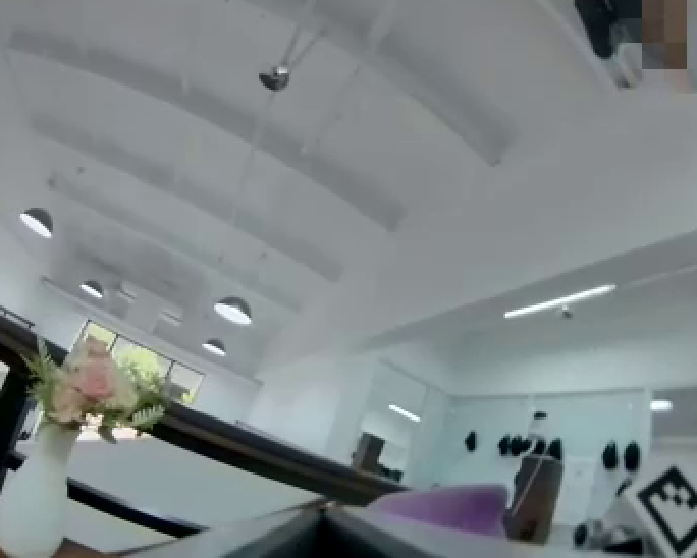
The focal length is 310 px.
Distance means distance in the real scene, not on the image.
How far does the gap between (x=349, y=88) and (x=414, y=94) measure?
656 millimetres

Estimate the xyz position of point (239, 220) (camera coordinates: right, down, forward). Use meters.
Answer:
(-1.663, -0.951, 4.702)

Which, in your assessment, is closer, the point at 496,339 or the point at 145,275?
the point at 496,339

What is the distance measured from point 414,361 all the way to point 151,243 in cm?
490.2

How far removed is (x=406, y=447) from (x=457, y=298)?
2.827 meters

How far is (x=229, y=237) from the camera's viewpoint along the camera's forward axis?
4.867 m

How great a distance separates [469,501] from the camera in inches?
7.07

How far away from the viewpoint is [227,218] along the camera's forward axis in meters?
4.628

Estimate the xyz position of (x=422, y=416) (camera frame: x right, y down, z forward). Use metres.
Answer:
(1.218, 2.103, 4.461)

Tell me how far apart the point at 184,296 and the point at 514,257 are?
5.754 m

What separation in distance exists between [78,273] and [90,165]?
2.340m

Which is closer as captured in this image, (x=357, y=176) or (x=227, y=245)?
(x=357, y=176)

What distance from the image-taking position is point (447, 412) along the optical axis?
4.684 metres

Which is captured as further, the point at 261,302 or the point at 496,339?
the point at 261,302

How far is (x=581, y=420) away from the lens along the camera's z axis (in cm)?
298.4

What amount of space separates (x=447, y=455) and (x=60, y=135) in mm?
7878

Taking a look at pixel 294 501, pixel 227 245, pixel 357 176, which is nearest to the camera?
pixel 294 501

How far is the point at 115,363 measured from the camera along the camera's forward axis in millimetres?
351

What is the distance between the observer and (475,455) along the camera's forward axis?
380.5 cm

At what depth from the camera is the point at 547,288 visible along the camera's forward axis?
6.661 ft

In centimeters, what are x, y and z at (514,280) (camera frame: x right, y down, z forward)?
(121.3, -3.2, 219.1)

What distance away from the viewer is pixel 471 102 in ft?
9.210

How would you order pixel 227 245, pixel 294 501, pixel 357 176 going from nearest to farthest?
pixel 294 501, pixel 357 176, pixel 227 245
